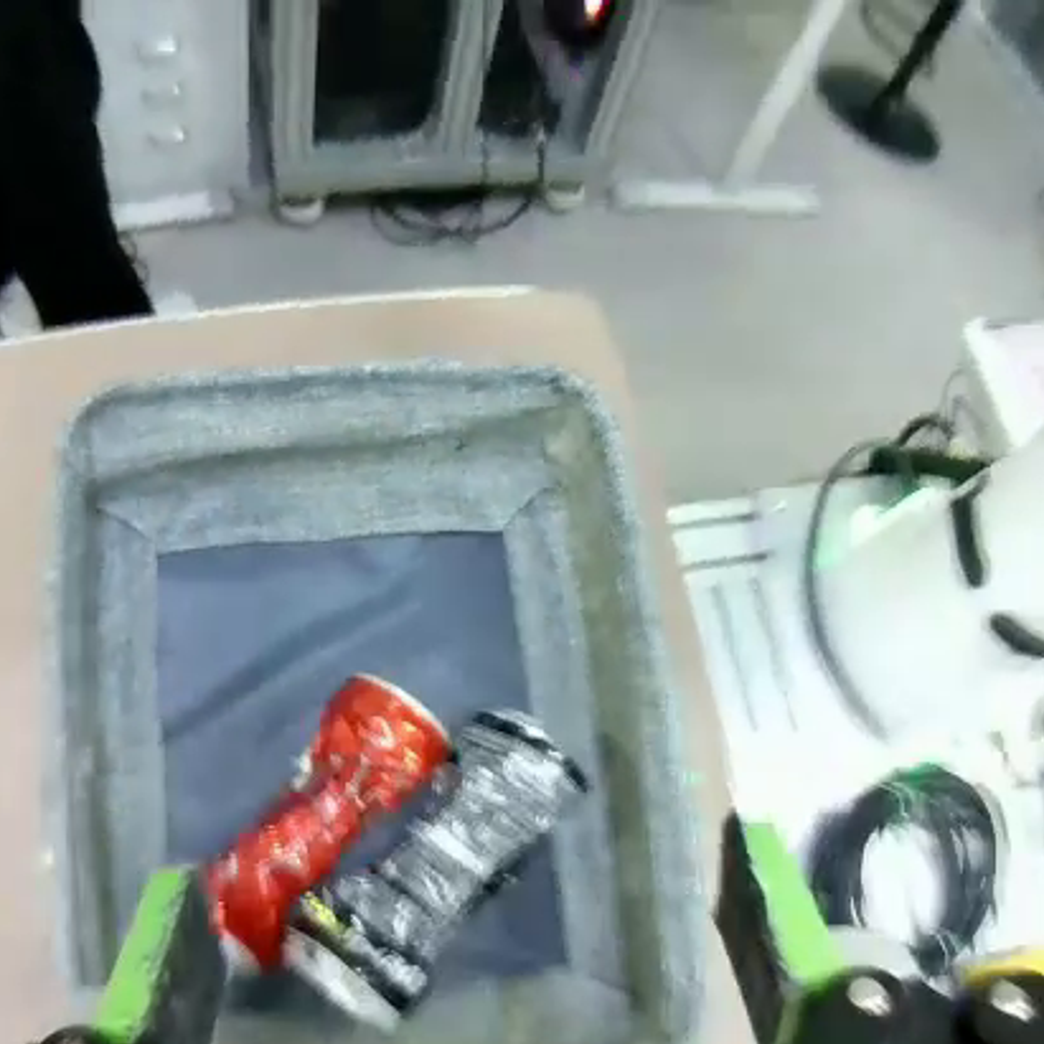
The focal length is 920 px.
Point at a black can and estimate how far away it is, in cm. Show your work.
Position in the image: (455, 834)
Opposite edges: (323, 994), (537, 726)
Size in the image = sqrt((537 - 323)^2 + (994 - 726)^2) = 343 px
Physical size: about 13.1 cm
Depth = focal length * physical size / size in the image = 920 * 13.1 / 343 = 35.1 cm
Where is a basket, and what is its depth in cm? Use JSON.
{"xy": [344, 420], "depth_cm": 37.0}
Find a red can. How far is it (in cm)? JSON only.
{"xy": [328, 814], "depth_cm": 32.4}
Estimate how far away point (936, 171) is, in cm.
192.4
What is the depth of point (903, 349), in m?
1.687
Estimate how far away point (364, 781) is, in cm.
33.6
